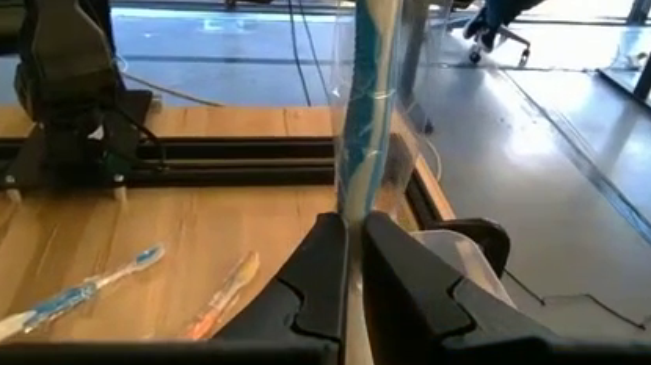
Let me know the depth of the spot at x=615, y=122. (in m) Around 2.71 m.
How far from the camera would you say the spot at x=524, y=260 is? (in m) Estimated at 1.77 m.
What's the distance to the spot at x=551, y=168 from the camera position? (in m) 2.28 m.
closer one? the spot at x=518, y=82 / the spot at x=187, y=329 the spot at x=187, y=329
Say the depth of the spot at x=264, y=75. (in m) It's about 2.78 m away.
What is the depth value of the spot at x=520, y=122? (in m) Its depth is about 2.61 m.
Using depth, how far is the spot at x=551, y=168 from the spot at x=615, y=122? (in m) Roughly 0.73 m.
